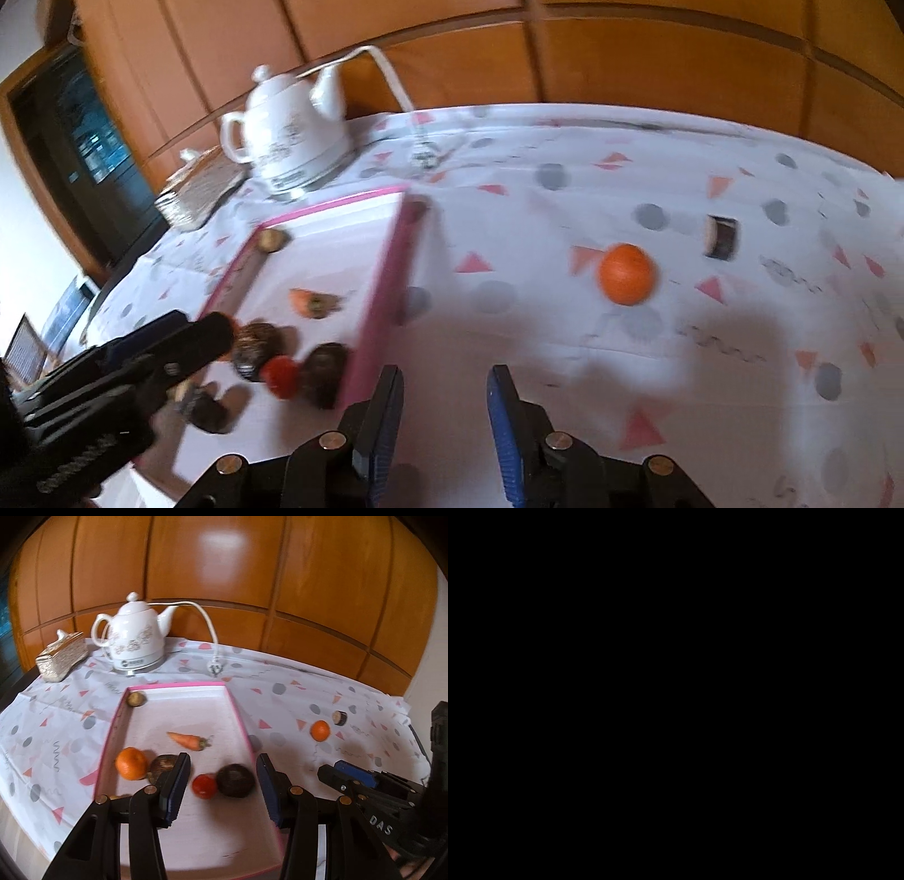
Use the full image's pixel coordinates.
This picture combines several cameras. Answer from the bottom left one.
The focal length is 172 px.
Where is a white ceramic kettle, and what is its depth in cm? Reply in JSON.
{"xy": [137, 639], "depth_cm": 32.7}
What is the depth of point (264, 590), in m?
0.374
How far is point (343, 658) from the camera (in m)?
0.458
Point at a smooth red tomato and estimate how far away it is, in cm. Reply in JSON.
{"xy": [204, 785], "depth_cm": 17.3}
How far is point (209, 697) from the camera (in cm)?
31.9
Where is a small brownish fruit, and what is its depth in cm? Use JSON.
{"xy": [136, 698], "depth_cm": 27.4}
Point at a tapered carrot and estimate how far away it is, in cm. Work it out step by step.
Location: (188, 740)
Edges: (170, 739), (210, 745)
Span in pixels = √((210 − 170)² + (745 − 739)²) = 40 px
Physical span ≈ 5.7 cm
Depth = focal length × physical span ÷ span in pixels = 172 × 5.7 ÷ 40 = 24.5 cm
